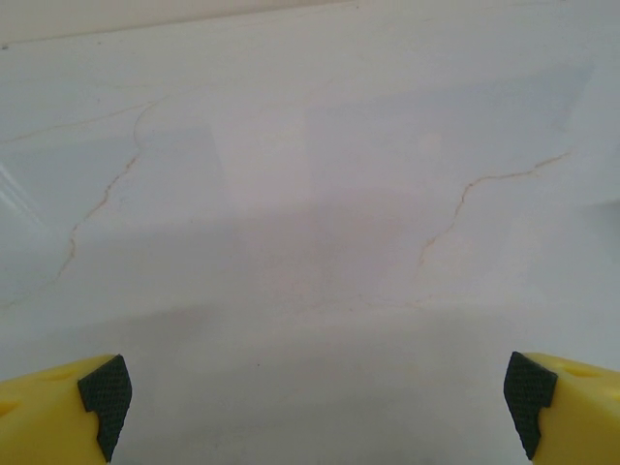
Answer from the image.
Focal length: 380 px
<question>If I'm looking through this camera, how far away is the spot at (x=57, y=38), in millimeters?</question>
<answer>384 mm, roughly.</answer>
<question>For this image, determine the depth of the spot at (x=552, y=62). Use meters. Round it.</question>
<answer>Approximately 0.29 m.</answer>
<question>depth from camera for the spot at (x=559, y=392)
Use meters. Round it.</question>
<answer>Roughly 0.08 m from the viewpoint.</answer>
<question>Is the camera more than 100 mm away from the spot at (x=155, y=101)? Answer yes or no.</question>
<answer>yes</answer>
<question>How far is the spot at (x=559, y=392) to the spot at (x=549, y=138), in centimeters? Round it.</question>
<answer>Estimated: 21 cm.</answer>
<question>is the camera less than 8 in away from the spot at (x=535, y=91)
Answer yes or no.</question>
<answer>no</answer>
